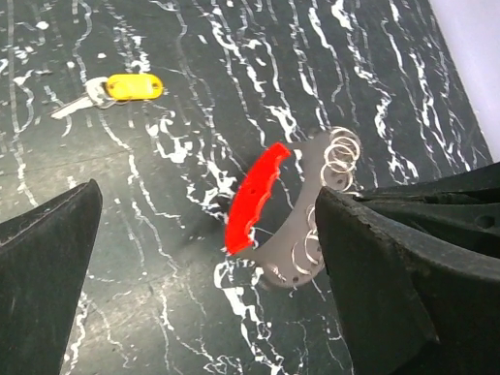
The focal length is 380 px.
The TCP must translate sideways to align with the yellow-headed key at <123, 87>, by 7 centimeters left.
The gripper's remaining advance to be level with the yellow-headed key at <123, 87> is 15 centimeters.
